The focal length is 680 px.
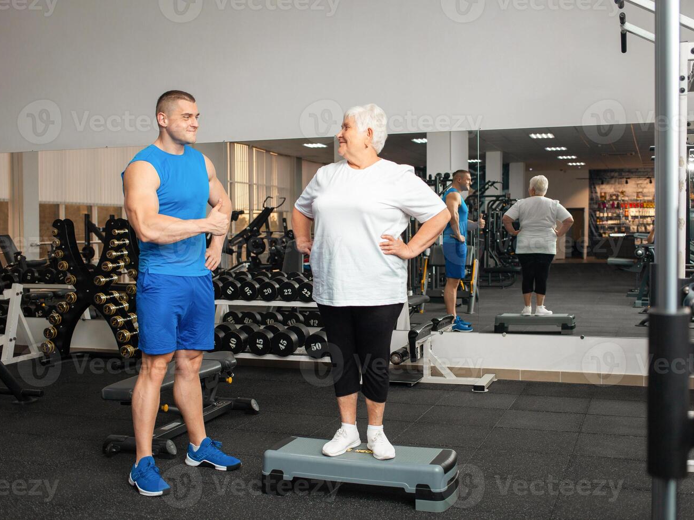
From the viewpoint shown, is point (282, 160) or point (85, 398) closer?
point (85, 398)

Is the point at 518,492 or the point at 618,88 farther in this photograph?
the point at 618,88

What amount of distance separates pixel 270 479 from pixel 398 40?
3.09m

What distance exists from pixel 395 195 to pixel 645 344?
2.36 m

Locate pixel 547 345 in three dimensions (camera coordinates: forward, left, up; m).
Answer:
(4.06, -1.21, -0.52)

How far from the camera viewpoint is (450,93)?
431 centimetres

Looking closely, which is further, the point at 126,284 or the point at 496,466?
the point at 126,284

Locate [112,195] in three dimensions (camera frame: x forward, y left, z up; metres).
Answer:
(5.71, 1.96, 0.55)

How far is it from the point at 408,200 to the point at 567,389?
2151 millimetres

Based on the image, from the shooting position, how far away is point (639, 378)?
3867mm

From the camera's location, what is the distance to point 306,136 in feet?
15.1

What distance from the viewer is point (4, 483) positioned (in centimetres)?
245

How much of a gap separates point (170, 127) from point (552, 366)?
9.01 feet

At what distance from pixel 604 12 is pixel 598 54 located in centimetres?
25

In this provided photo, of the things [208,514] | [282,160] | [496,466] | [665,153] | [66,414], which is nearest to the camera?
[665,153]

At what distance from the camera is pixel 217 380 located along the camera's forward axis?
3.34 meters

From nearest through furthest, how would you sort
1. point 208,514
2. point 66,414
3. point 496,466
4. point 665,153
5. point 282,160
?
point 665,153 < point 208,514 < point 496,466 < point 66,414 < point 282,160

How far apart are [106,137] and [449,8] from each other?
2.65 meters

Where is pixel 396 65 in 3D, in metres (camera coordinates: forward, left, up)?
(4.43, -0.33, 1.28)

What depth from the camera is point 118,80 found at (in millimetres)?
5069

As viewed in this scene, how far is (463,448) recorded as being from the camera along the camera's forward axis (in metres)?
2.80

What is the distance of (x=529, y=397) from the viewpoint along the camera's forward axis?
3652 mm

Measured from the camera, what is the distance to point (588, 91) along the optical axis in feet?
13.1
